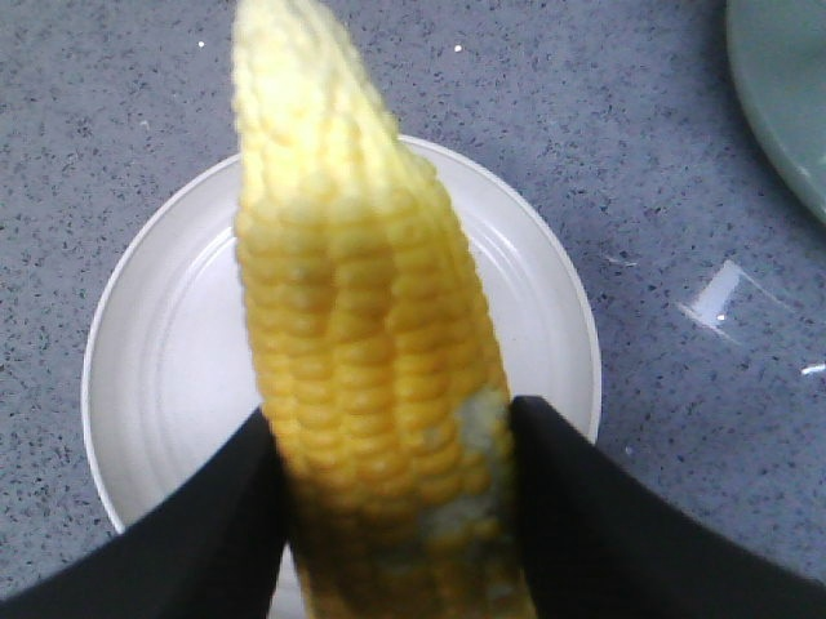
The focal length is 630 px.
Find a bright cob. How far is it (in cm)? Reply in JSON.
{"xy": [382, 386], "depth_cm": 9.4}
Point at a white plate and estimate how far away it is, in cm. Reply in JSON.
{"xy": [168, 393], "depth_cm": 25.1}
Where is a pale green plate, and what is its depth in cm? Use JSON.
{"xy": [776, 35], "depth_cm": 22.9}
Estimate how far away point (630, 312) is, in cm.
26.2
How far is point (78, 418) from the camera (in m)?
0.26
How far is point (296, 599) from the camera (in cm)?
21.7
